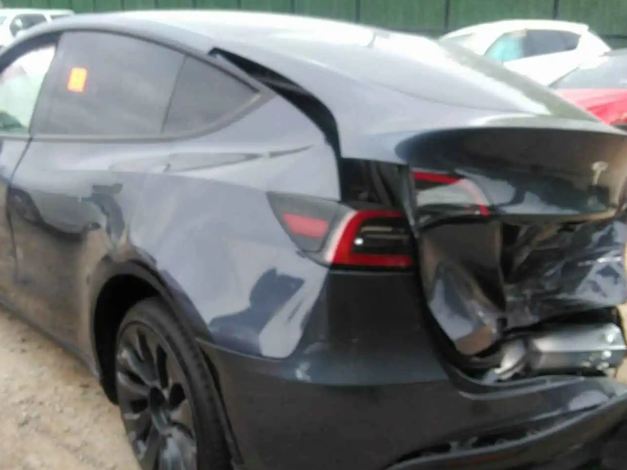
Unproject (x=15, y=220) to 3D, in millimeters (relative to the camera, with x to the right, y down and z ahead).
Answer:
(-1316, -66, 3686)

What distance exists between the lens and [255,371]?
2400 mm

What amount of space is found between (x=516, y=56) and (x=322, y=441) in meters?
10.7

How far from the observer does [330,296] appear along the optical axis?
230cm

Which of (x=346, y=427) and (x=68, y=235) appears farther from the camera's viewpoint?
(x=68, y=235)

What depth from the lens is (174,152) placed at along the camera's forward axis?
9.60 feet

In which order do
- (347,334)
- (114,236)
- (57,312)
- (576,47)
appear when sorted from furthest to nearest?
1. (576,47)
2. (57,312)
3. (114,236)
4. (347,334)

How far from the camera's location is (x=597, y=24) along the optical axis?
57.7 feet

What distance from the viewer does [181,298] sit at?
260cm

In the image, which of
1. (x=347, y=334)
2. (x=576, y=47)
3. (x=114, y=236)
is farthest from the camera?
(x=576, y=47)

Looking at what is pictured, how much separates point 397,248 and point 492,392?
1.68 ft

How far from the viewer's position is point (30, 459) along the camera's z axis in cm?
336

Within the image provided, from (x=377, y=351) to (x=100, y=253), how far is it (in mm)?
1230

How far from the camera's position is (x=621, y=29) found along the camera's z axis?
17218 millimetres

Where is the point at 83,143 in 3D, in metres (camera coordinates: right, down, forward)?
(-0.93, -0.37, 3.40)

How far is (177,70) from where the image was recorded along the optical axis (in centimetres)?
311

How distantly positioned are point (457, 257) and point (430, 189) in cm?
23

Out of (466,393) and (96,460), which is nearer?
(466,393)

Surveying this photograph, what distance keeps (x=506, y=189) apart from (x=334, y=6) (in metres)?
22.2

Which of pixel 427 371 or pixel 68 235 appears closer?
pixel 427 371

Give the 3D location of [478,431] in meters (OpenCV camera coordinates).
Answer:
(0.47, 0.56, 2.41)

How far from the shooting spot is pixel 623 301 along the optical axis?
2928 mm

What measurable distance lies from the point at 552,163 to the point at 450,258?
1.47 feet
